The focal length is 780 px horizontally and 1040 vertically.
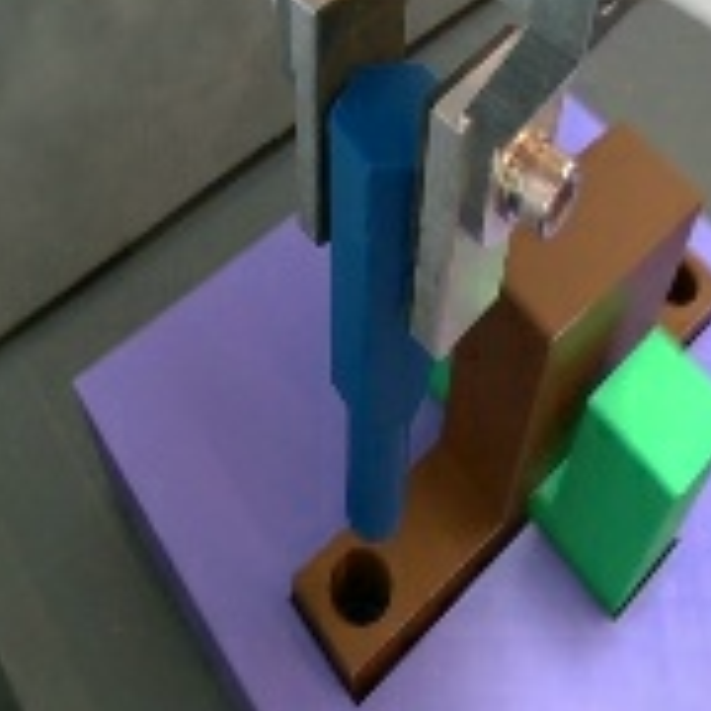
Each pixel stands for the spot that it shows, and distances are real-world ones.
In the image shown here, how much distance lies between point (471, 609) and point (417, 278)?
0.403ft

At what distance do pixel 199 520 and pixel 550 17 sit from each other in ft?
0.590

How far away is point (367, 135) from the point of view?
0.134 metres

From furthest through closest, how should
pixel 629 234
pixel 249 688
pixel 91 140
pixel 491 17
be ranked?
1. pixel 491 17
2. pixel 91 140
3. pixel 249 688
4. pixel 629 234

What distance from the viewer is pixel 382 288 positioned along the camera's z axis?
14.6 cm

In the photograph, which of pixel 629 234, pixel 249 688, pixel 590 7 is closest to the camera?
pixel 590 7

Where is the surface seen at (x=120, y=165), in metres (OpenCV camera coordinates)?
(-0.110, -0.067, 0.364)

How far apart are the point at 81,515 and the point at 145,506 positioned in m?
0.072

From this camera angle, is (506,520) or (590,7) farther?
(506,520)

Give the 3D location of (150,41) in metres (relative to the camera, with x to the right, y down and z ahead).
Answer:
(-0.097, -0.111, 0.368)

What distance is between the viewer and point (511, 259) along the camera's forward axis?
7.74 inches

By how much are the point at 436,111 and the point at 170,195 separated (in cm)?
27.9

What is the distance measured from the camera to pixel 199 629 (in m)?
0.257

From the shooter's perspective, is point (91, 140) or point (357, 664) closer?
point (357, 664)

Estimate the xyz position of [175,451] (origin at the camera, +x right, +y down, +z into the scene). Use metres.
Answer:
(-0.061, 0.025, 0.261)

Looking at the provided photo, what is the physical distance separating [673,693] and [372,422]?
0.394 feet

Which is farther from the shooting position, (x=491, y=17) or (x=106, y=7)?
(x=491, y=17)

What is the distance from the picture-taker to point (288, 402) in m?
0.270

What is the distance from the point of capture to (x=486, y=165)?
0.115 m

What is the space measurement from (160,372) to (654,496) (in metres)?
0.166

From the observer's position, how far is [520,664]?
22.9cm

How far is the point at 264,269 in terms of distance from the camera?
298mm

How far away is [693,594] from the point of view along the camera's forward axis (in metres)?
0.240
